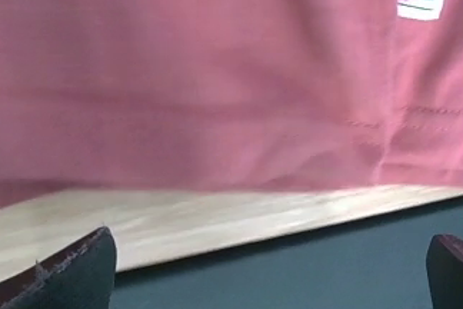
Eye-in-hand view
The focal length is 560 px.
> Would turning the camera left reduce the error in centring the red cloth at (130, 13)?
yes
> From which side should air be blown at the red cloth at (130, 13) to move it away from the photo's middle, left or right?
right
